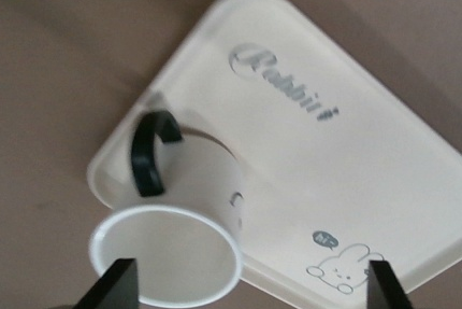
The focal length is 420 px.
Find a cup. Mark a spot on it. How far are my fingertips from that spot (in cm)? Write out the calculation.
Where the fingertips would meet: at (252, 285), depth ≈ 16.4 cm
Cup: at (197, 202), depth ≈ 24.8 cm
Forward = object depth − fingertip depth = 24.8 − 16.4 = 8.4 cm
Right of the fingertips ≈ -3.8 cm
Down from the fingertips ≈ -1.7 cm
Total distance = √(forward² + right² + down²) = √(8.4² + (-3.8)² + (-1.7)²) = 9.4 cm
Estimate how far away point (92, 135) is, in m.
0.314
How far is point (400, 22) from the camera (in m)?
0.268
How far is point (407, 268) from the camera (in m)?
0.390
